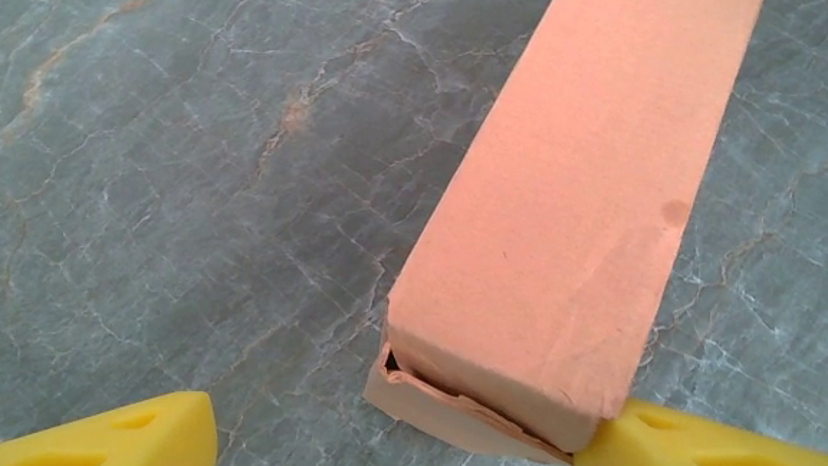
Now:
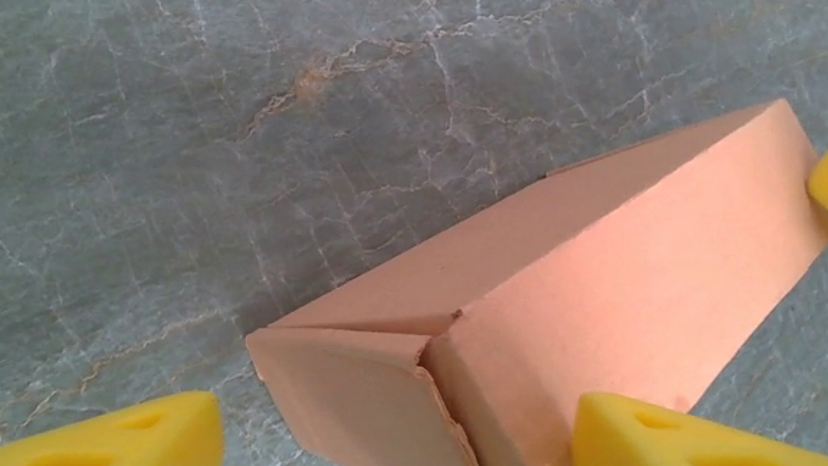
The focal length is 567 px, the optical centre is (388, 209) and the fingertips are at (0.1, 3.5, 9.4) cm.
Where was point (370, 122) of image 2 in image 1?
[359, 119]
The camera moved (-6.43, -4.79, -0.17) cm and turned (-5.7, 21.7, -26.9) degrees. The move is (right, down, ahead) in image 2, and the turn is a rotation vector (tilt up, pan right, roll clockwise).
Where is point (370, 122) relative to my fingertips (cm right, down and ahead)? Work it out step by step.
In image 1: (359, 119)
Lens distortion: small
With the camera's turn undone = (359, 119) rotated by (5.7, -21.7, 26.9) degrees = (199, -5)
Parallax in x = 199 - 370 = -171 px
Pixels from centre = 199 - 388 = -189 px
Depth = (focal length * move right - pixels from centre * move ahead) / parallax = (567 * (-6.43) - (-189) * (-0.17)) / (-171) = (-3645.81 - 32.13) / (-171) = -3677.94 / (-171) = 21.5 cm
Right of the camera = (x - centre x) * depth / focal length = (370 - 388) * 21.5 / 567 = -0.7 cm
Down from the camera = (y - centre y) * depth / focal length = (122 - 209) * 21.5 / 567 = -3.3 cm
Offset = (right, down, depth) - fingertips = (-0.7, -3.3, 21.5) - (0.1, 3.5, 9.4) = (-0.8, -6.8, 12.1) cm
Is that point where the fingertips would close? no
